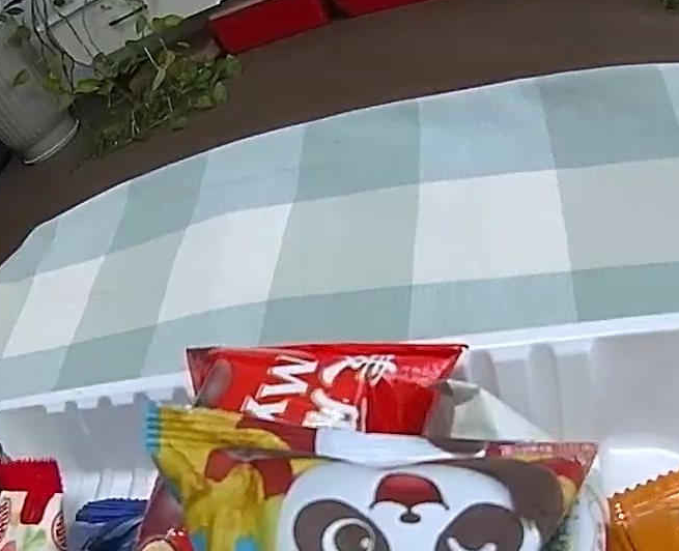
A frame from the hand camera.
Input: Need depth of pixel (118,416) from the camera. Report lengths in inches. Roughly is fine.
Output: 7 inches.
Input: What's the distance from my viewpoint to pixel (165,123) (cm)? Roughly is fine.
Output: 171 centimeters.
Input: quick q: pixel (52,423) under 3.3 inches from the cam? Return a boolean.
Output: False
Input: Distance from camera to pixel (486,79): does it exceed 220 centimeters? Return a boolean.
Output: False
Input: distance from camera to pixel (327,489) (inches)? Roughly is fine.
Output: 3 inches.
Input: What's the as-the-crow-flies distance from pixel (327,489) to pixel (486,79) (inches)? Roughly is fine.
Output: 52 inches.
